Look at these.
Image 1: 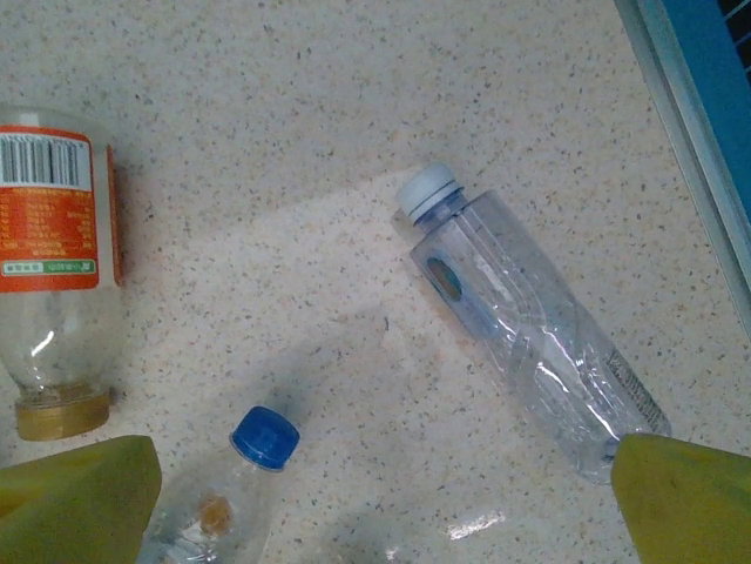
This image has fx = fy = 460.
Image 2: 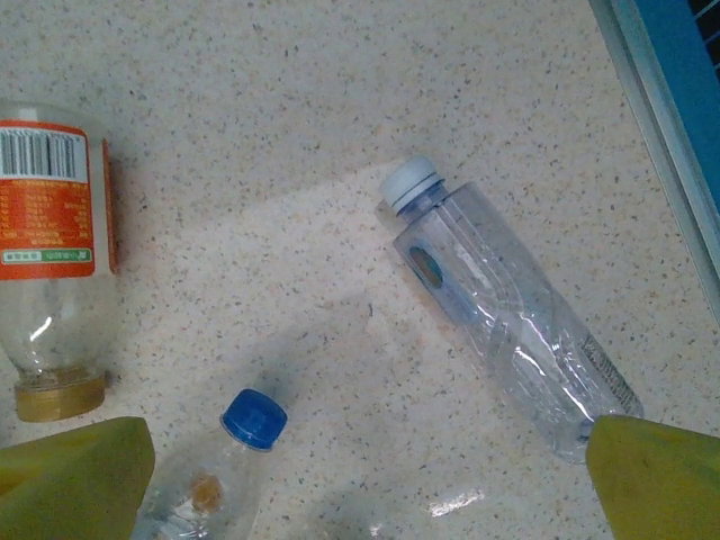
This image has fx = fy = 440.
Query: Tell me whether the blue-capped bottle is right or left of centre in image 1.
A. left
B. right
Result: A
